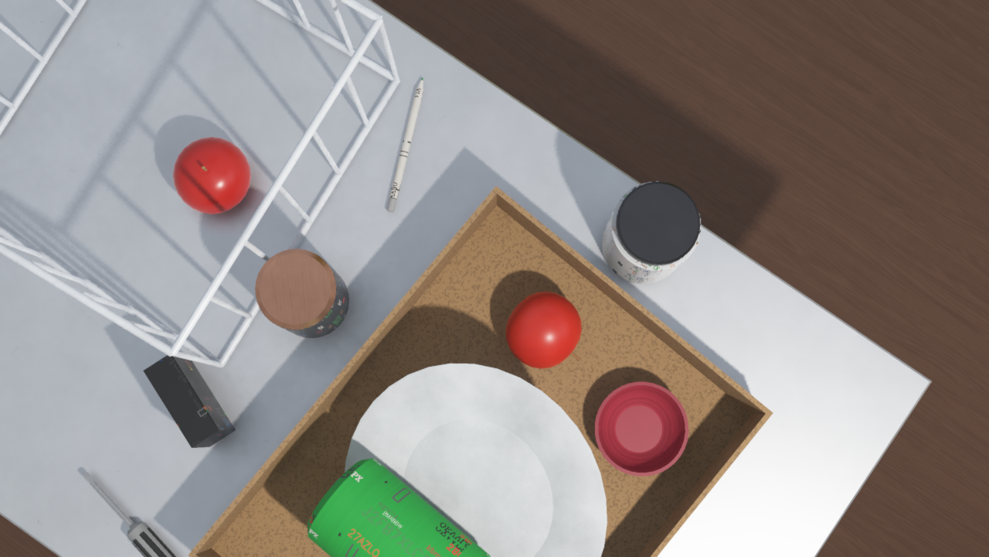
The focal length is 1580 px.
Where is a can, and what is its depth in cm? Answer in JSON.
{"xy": [301, 293], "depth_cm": 127.7}
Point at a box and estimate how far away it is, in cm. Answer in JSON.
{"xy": [189, 401], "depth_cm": 130.6}
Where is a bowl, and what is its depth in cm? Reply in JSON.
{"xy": [641, 428], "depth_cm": 138.1}
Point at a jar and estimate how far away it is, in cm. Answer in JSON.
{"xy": [650, 232], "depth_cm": 125.9}
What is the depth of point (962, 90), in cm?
208.4
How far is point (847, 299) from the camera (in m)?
2.057
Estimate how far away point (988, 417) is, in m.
2.042
